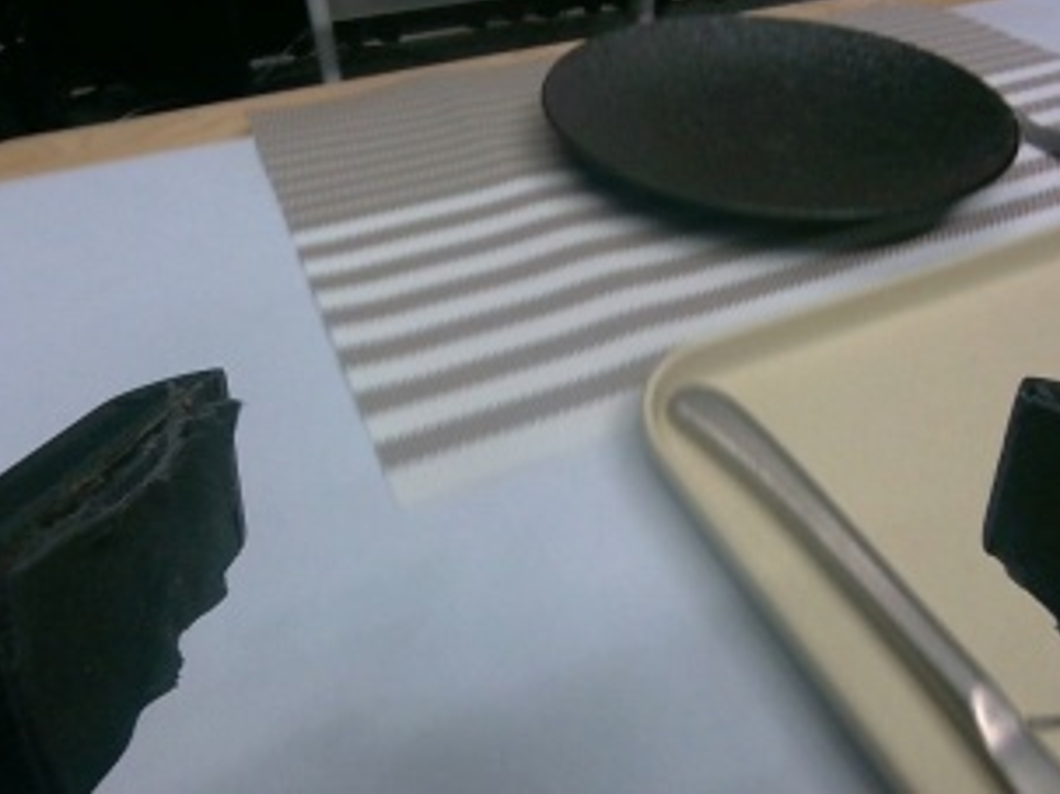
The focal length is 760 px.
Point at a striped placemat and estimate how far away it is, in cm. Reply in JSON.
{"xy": [509, 288], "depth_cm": 27.8}
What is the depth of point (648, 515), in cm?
20.5
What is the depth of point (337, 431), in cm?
22.7
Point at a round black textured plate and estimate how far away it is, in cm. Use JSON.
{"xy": [795, 120], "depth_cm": 36.1}
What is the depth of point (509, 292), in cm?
27.7
